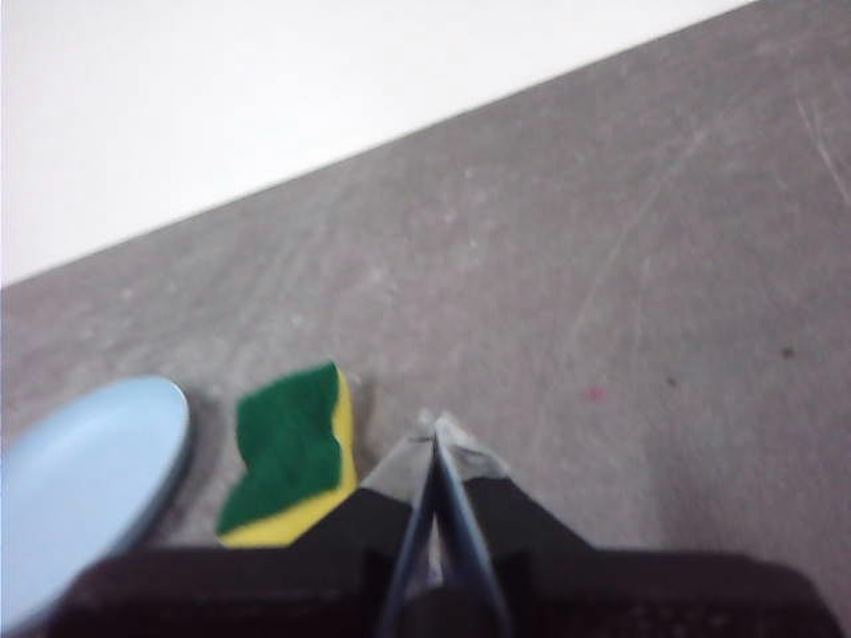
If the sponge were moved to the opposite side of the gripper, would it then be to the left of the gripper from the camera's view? no
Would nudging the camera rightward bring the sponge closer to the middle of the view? no
